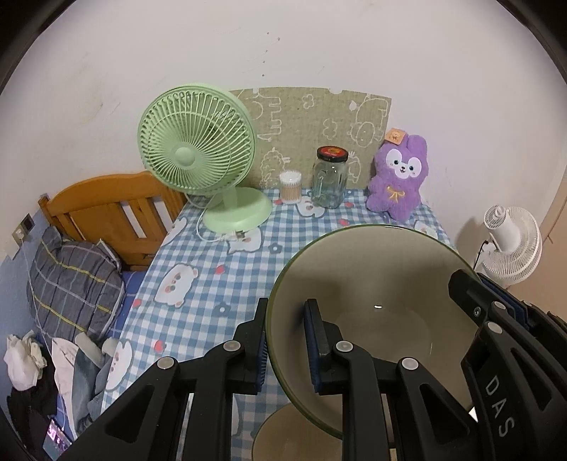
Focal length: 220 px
To tow the purple plush rabbit over to the green fan, which way should the robot drag it, left or right?
a. left
b. right
a
To move the purple plush rabbit toward the frame edge it is already nearest, should the wrist yaw left or right?
a. right
b. left
b
If this photo were converted to a disparity image with closer points shown lighter, which would be lighter, the green fan or the purple plush rabbit?
a. the green fan
b. the purple plush rabbit
a
If the green fan swapped spots with whatever lies at the centre of the frame, would the green fan head left or right?
a. left
b. right
b
